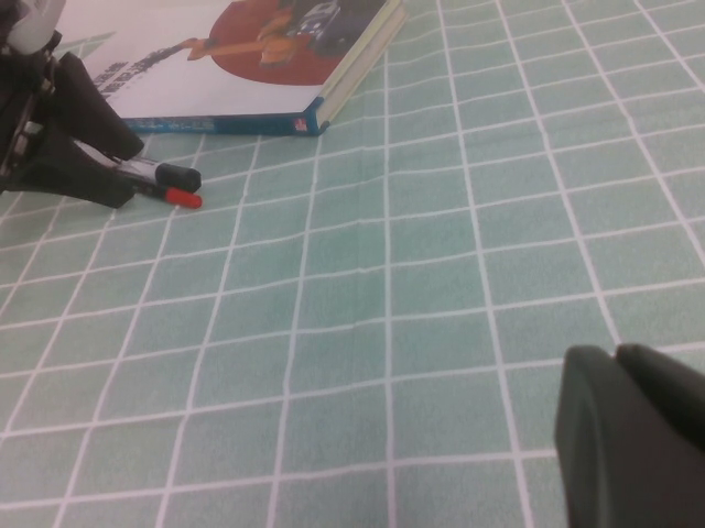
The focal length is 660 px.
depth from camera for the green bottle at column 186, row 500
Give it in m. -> The camera can't see the green bottle from here.
Using depth, how far is the point at column 643, row 289 from the point at column 86, row 121? Give it in m. -> 0.343 meters
Point to the tablecloth, then give the depth in m. -> column 440, row 330, 0.307 meters
